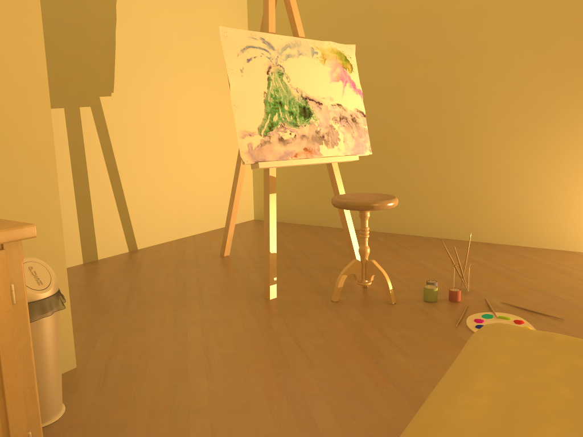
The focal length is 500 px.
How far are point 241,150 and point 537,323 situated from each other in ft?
5.42

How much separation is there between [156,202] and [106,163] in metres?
0.57

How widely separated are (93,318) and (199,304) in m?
0.53

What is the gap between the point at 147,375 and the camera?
6.26 ft

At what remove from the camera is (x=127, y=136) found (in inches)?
150

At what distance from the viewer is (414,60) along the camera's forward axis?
160 inches

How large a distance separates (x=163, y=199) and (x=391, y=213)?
194cm

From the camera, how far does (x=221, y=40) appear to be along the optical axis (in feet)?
8.53

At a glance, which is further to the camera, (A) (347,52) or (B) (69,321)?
(A) (347,52)

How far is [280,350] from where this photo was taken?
211 cm

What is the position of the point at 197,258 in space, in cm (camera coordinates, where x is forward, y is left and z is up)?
(365, 68, -29)

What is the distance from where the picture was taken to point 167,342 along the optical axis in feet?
7.23

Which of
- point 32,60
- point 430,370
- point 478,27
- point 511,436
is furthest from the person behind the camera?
point 478,27

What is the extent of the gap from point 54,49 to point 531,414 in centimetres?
341

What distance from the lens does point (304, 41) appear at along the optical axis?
299 cm

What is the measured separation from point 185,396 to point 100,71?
264 centimetres

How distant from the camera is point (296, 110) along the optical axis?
2.89 m

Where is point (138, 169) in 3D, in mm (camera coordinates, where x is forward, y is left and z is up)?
(3911, 1189, 377)

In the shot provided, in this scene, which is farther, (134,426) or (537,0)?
(537,0)

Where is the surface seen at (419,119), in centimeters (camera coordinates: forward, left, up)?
(411, -105, 80)

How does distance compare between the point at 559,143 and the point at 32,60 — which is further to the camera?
the point at 559,143

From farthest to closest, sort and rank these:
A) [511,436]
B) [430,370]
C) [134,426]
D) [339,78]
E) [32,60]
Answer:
1. [339,78]
2. [430,370]
3. [32,60]
4. [134,426]
5. [511,436]

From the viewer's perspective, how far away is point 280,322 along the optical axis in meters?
2.41
